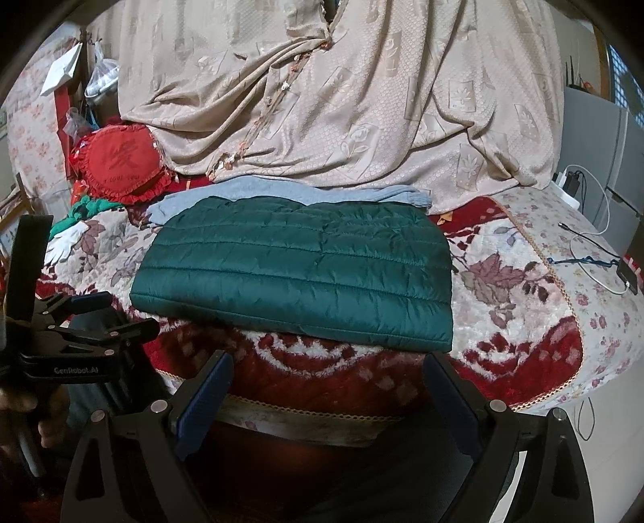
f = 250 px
please estimate depth for the green quilted jacket located at (298, 277)
29.3 centimeters
Tell me which of the spot at (364, 94) and the bed located at (322, 374) is more distant from the lens.
the spot at (364, 94)
Please determine whether the spot at (528, 378) is closer to the camera than the spot at (216, 121).
yep
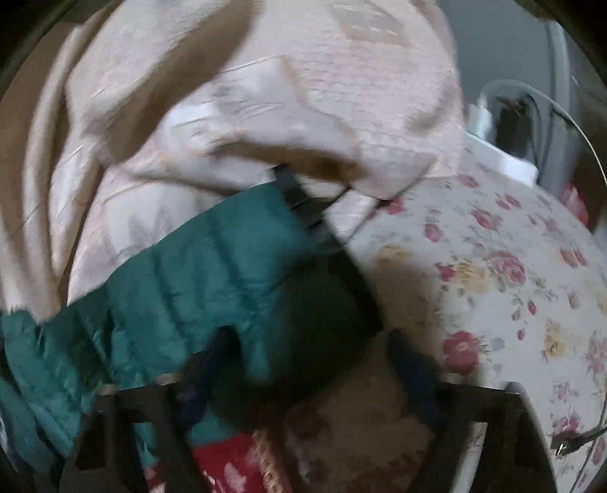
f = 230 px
please estimate depth for the spot at (444, 330)
12.9 centimeters
Tell me which of the spot at (474, 367) and the floral sheet located at (493, 280) is more distant from the lens.
the floral sheet located at (493, 280)
Please determine whether the spot at (423, 246) is closer to the camera than the spot at (462, 341).
nope
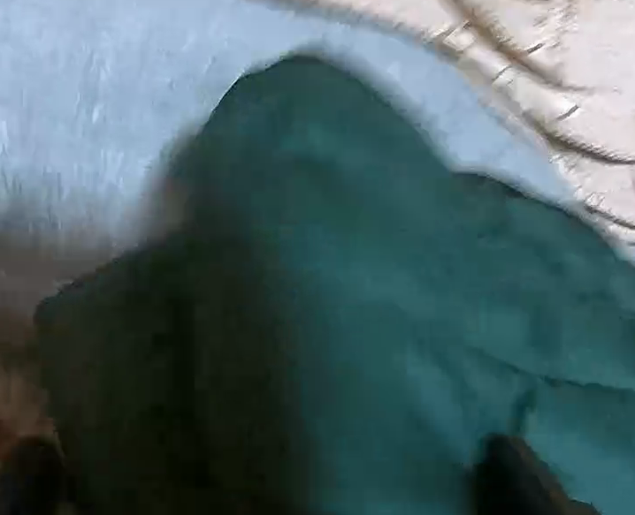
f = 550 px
please estimate depth for the dark green quilted jacket located at (367, 344)
11.2 centimeters
Tell me which of the spot at (627, 165) and the spot at (415, 16) is more distant from the lens.
the spot at (627, 165)
Please determine whether the spot at (109, 344) is closer to the camera than the spot at (31, 145).
yep
